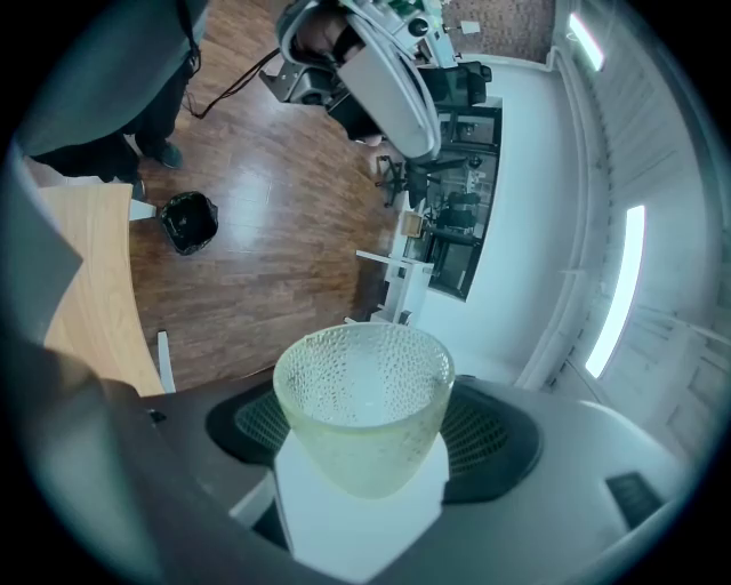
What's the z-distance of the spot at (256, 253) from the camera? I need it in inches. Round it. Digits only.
39

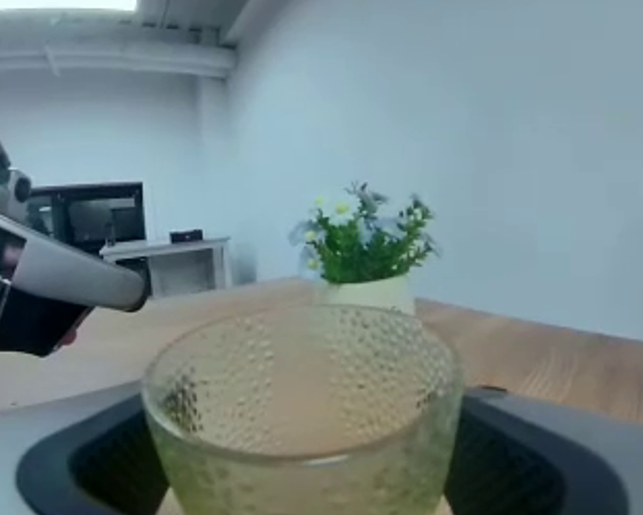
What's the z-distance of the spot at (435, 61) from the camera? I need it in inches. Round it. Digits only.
30

